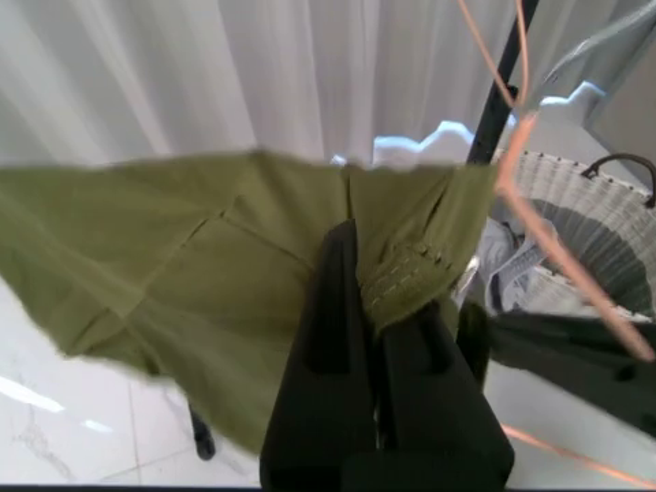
For this photo, is the spot at x=507, y=293 or the spot at x=548, y=418 closer to the camera? Answer in JSON.
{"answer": "spot at x=507, y=293"}
Camera-to-spot at x=45, y=421 range, in cm? Answer in JSON.
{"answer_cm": 114.7}
Judge whether the spot at x=43, y=405 lies more than 300 cm away from the camera. Answer in JSON.
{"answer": false}
